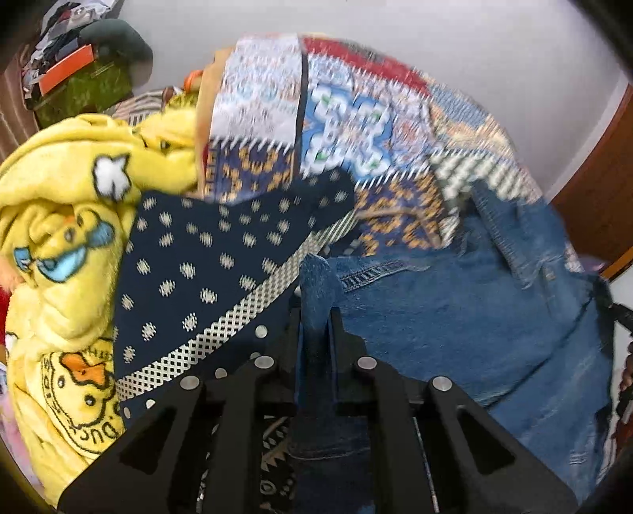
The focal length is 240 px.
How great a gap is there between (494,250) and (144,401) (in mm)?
293

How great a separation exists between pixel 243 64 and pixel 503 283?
0.357 meters

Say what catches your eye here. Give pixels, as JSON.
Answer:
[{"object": "yellow blanket", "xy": [59, 237]}]

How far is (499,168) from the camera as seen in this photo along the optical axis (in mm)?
249

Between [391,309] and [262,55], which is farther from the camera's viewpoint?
[262,55]

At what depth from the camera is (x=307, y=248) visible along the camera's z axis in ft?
0.640

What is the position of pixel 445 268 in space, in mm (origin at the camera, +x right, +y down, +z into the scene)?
(107, 11, 183)

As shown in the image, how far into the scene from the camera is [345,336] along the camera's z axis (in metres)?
0.091

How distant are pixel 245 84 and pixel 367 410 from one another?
0.292 m

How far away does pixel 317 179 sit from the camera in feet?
0.752

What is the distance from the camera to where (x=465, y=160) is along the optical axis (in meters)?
0.253

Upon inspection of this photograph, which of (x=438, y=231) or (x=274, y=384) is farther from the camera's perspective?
(x=438, y=231)

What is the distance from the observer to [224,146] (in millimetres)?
213

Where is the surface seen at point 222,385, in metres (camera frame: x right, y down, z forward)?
(-0.030, 0.041, 0.065)

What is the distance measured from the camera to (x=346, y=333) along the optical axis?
0.092 m

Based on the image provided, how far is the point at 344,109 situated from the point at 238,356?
0.281 metres

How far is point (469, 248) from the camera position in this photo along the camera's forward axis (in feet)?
0.635

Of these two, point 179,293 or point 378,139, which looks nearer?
point 179,293
